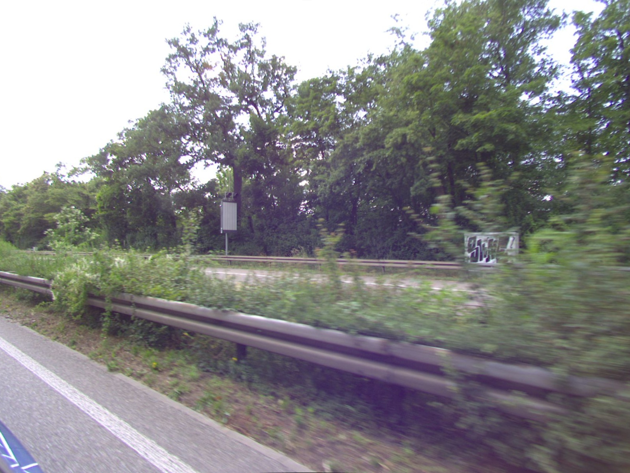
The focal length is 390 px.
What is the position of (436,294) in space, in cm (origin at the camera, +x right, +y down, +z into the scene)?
(367, 169, 1193)

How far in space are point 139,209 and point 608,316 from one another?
39.3 meters

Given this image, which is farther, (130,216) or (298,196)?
(130,216)

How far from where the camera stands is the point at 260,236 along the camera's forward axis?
30.1 m

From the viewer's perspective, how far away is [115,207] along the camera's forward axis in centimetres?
3903

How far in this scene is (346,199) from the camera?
2287 centimetres

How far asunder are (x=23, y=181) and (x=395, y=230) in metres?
78.8

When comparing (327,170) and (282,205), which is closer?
(327,170)

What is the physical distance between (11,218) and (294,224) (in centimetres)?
5875

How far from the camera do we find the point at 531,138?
1655 cm

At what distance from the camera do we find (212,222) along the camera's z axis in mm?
32354

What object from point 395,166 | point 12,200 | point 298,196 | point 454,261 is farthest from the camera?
point 12,200

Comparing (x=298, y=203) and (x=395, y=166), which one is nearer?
(x=395, y=166)

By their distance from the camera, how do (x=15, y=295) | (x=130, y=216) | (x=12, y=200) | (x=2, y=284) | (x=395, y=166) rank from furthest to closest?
(x=12, y=200)
(x=130, y=216)
(x=395, y=166)
(x=2, y=284)
(x=15, y=295)

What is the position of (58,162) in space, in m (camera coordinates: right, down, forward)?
(-38.26, -10.70, 58.18)

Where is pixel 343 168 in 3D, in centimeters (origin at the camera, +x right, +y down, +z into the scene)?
(145, -335, 1999)

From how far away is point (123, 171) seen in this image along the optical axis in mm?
36558

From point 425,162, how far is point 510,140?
353 cm

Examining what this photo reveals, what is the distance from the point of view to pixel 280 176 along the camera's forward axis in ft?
91.5

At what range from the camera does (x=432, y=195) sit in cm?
2198

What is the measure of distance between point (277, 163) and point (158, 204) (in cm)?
1668

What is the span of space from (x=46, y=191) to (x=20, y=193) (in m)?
21.0

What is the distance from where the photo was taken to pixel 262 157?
28.8 meters
